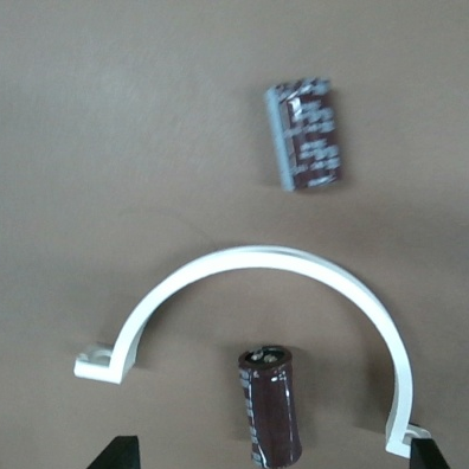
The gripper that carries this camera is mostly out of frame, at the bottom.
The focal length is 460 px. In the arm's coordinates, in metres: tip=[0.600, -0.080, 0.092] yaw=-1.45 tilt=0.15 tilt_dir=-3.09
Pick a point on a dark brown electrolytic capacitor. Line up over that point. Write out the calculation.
Dark brown electrolytic capacitor: pixel (271, 406)
Spot straight below the gripper: (285, 374)
Offset right in the image ~ -0.008 m
Offset up in the image ~ -0.017 m
Image right, in the arm's axes = (cos(yaw), sin(yaw)) = (cos(-1.45), sin(-1.45)) = (0.121, -0.993)
Image up, in the arm's axes = (-sin(yaw), cos(yaw)) = (0.993, 0.121)
Move = offset right * image right + offset up * image up = -0.008 * (0.121, -0.993) + (-0.017) * (0.993, 0.121) = (-0.018, 0.006) m
New position = tip + move = (0.600, -0.080) + (-0.018, 0.006) = (0.582, -0.074) m
Length of the move = sqrt((-0.018)**2 + 0.006**2) = 0.019 m
Lined up before moving (within 0.02 m)? 0.019 < 0.02, so yes
